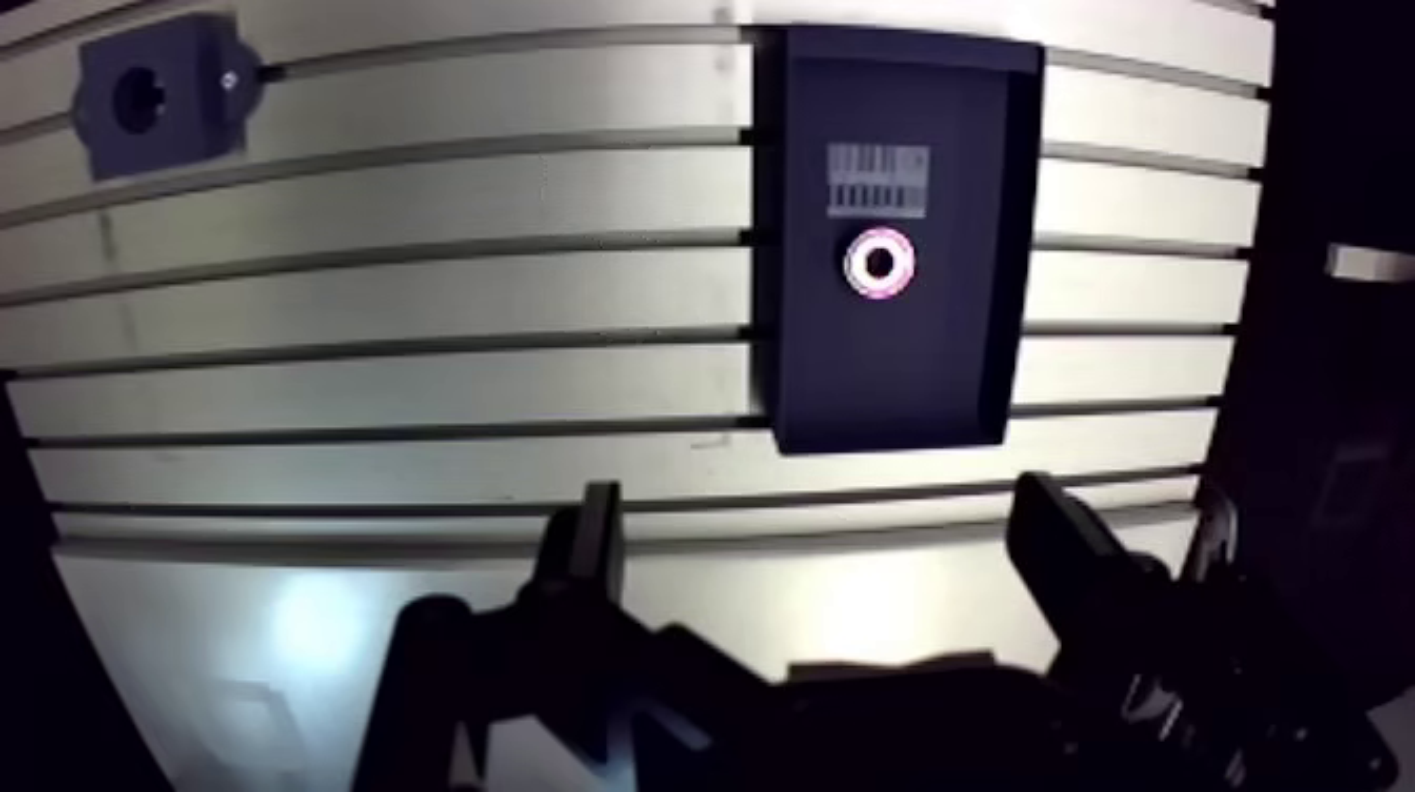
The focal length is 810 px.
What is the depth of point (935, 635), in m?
0.492
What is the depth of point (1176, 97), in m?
0.360
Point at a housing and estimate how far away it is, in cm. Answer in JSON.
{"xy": [156, 95], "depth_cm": 33.2}
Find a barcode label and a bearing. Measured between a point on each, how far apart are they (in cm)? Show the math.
Barcode label: pixel (879, 175), depth ~ 37.1 cm
Bearing: pixel (883, 264), depth ~ 38.7 cm
Gap across the image ~ 4.1 cm
Depth gap = 38.7 - 37.1 = 1.6 cm
Distance = sqrt(gap across the image**2 + depth gap**2) = sqrt(4.1**2 + 1.6**2) = 4.4 cm
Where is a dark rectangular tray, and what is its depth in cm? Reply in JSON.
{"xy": [811, 380], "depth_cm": 41.4}
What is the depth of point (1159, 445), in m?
0.452
